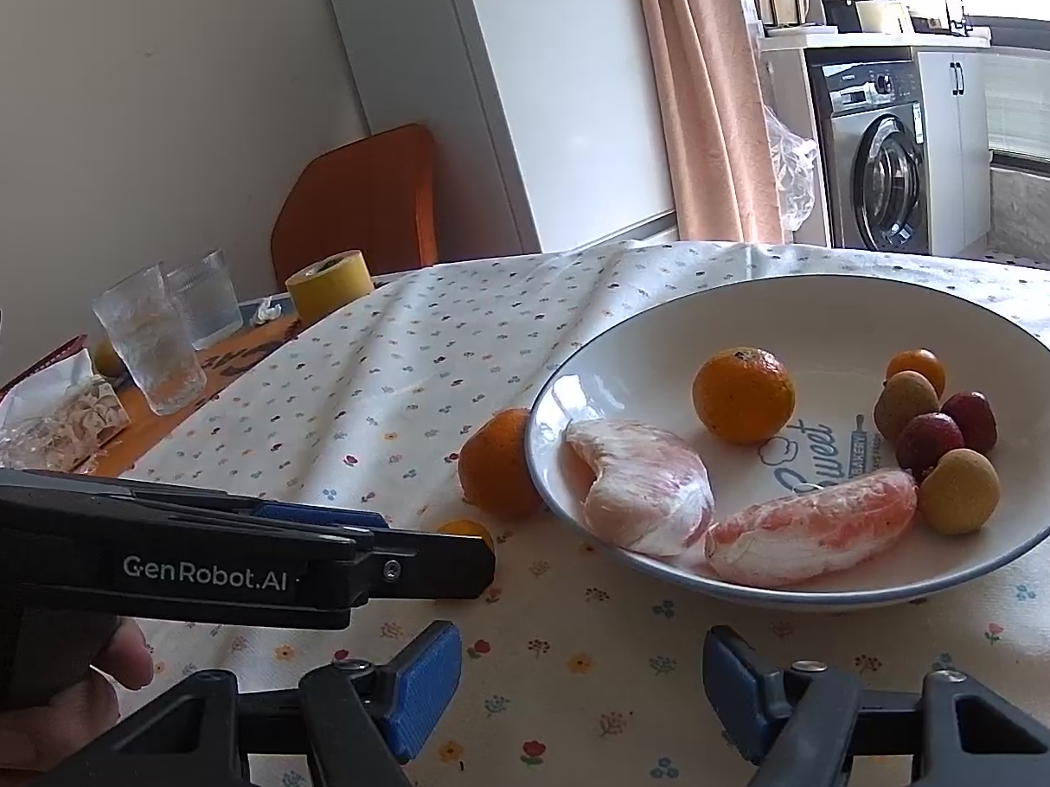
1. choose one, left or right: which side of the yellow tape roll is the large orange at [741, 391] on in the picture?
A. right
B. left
A
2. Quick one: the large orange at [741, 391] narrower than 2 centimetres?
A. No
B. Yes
A
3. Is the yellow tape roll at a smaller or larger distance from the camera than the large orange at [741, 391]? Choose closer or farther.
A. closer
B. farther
B
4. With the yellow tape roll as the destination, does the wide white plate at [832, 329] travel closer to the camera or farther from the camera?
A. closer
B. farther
B
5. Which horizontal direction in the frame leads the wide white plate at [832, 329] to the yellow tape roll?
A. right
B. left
B
